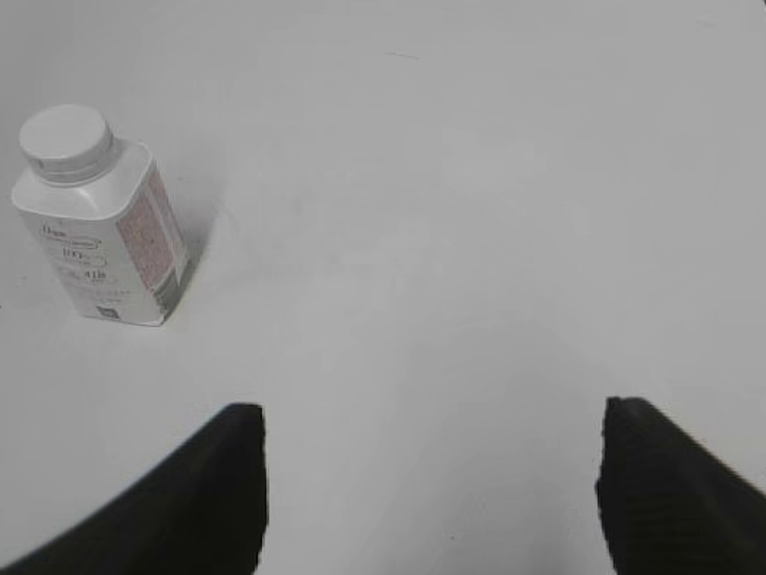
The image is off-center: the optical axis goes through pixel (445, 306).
**Question:** Quick one: the bottle relative to the gripper fingertips, in inches, axes x right, y down, z forward?
**Answer:** (-6.7, -3.1, 8.8)

